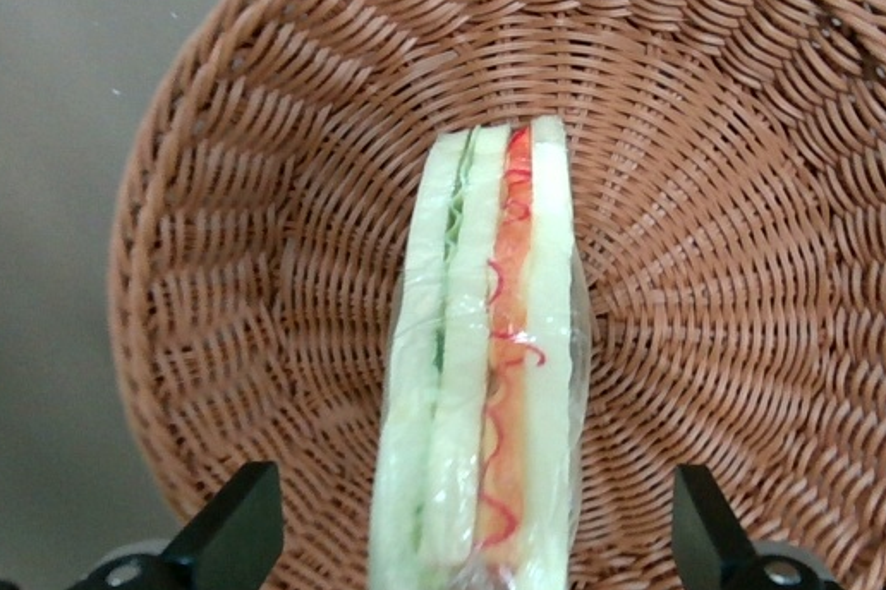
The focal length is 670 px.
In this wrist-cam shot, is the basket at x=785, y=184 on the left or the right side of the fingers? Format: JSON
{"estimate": "right"}
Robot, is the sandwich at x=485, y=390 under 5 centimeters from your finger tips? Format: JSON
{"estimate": true}
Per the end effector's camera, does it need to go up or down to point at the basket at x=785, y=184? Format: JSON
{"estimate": "up"}
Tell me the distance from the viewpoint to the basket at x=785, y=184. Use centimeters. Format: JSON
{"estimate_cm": 24.3}
